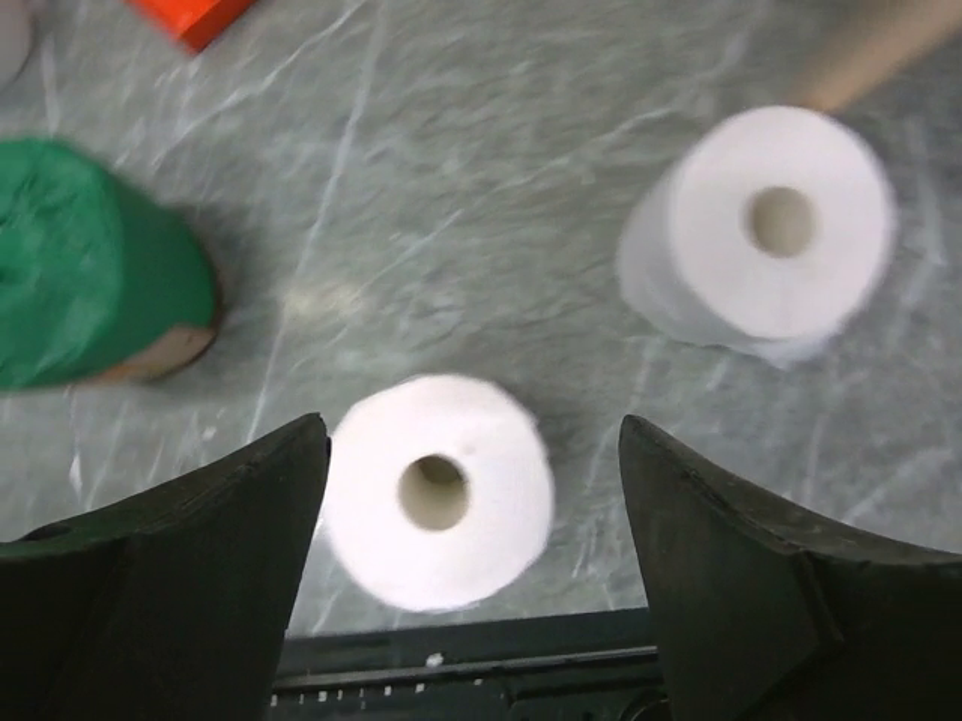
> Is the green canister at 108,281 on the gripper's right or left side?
left
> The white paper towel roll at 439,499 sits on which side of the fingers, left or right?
left
